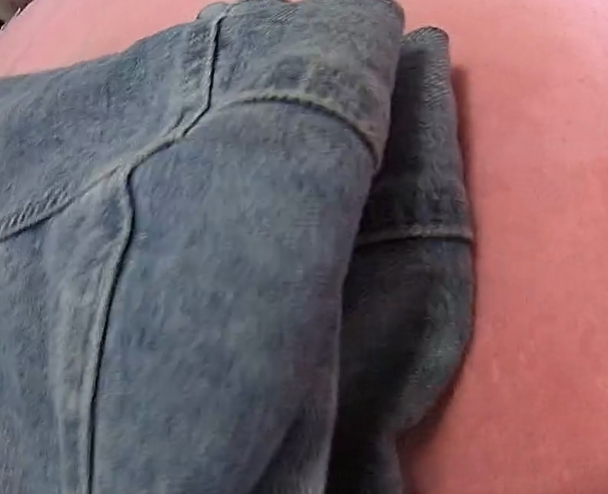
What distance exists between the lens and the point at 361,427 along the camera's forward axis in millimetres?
86

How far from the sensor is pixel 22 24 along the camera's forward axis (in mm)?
956

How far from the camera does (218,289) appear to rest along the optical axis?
0.07 m

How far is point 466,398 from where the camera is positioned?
8.1cm

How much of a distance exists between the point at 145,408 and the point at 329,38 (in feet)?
0.24

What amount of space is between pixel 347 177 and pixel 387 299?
0.03 m

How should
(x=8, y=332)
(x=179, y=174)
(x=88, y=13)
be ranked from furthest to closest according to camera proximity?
(x=88, y=13) → (x=8, y=332) → (x=179, y=174)

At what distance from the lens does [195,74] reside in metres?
0.11

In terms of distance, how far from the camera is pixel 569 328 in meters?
0.08

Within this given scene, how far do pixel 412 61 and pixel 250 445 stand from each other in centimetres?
9.5

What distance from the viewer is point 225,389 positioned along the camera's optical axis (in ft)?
0.19

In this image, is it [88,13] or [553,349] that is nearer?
[553,349]

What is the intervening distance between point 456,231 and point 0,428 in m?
0.13

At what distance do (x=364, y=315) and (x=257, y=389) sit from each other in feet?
0.12

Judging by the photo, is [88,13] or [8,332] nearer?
[8,332]

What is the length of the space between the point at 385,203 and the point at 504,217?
26 millimetres

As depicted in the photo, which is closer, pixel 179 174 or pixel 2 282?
pixel 179 174

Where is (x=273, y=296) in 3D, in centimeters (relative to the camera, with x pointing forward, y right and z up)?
(6.4, -0.4, -0.7)

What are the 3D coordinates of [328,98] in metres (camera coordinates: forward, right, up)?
(0.077, 0.005, 0.025)

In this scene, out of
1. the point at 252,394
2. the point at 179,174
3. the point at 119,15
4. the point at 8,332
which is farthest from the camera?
the point at 119,15

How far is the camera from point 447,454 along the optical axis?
0.254 ft

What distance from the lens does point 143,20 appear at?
30.6cm

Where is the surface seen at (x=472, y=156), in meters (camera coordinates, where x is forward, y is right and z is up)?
(0.107, 0.040, 0.023)
